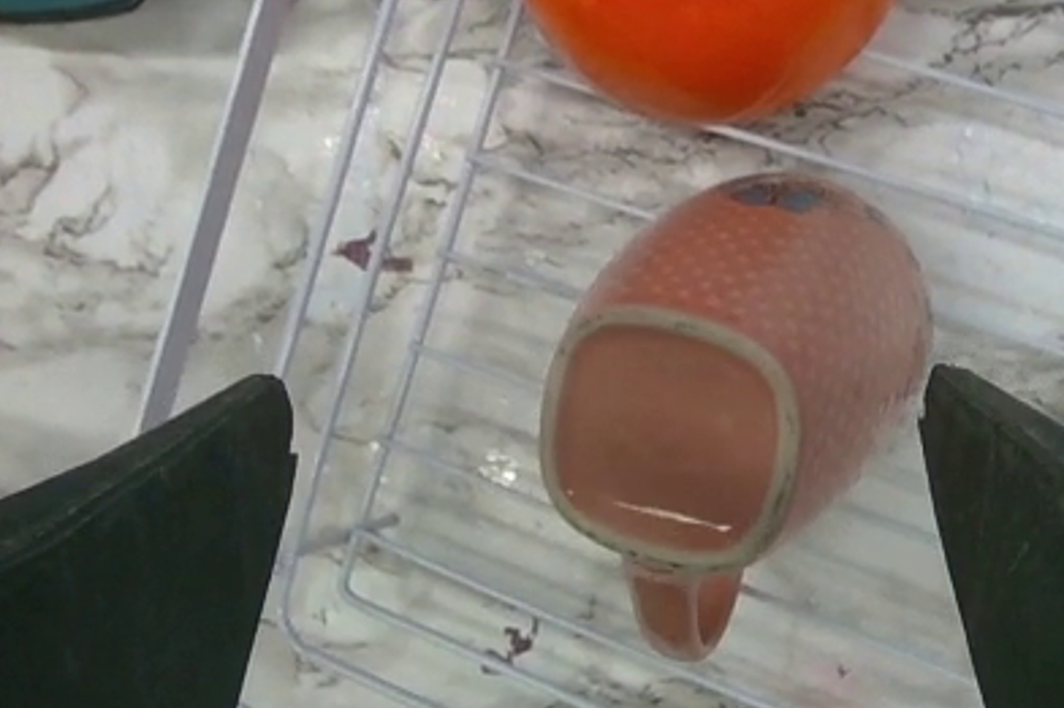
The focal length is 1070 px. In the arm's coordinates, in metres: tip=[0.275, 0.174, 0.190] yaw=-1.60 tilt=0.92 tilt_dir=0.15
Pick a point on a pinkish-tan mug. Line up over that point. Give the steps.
Pinkish-tan mug: pixel (734, 364)
Spot straight below the gripper: (671, 370)
Gap right in the image ≈ 0.012 m
Gap up in the image ≈ 0.001 m
Image right, in the arm's axes = (cos(yaw), sin(yaw)) = (cos(-1.60), sin(-1.60)) = (-0.029, -1.000)
Image up, in the arm's axes = (-sin(yaw), cos(yaw)) = (1.000, -0.029)
Move = gap right * image right + gap up * image up = 0.012 * (-0.029, -1.000) + 0.001 * (1.000, -0.029) = (0.001, -0.012) m
New position = tip + move = (0.275, 0.174) + (0.001, -0.012) = (0.276, 0.162) m
Distance to move = sqrt(0.001^2 + (-0.012)^2) = 0.012 m
Lined up before the move (within 0.02 m)? 0.012 < 0.02, so yes
